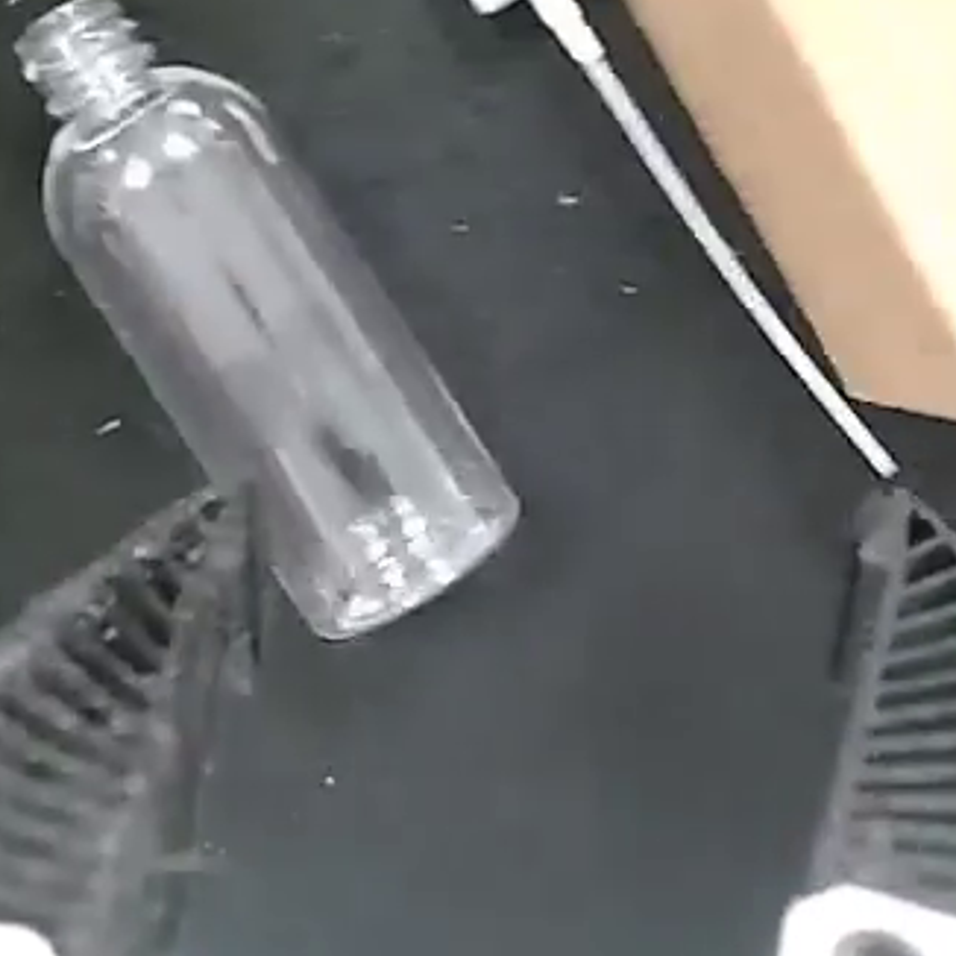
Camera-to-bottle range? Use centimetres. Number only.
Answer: 21.0
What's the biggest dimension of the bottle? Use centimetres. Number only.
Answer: 11.4
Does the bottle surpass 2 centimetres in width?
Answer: yes
